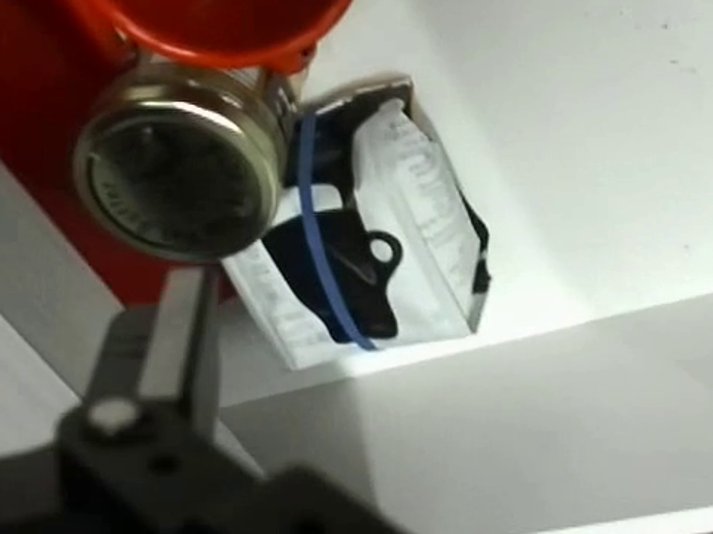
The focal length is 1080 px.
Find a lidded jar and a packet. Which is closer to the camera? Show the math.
Lidded jar: at (177, 170), depth ≈ 37.0 cm
Packet: at (427, 227), depth ≈ 41.6 cm
Comparison: 37.0 < 41.6
Closer: lidded jar
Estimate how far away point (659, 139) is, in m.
0.437
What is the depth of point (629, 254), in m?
0.478
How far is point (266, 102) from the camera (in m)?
0.375
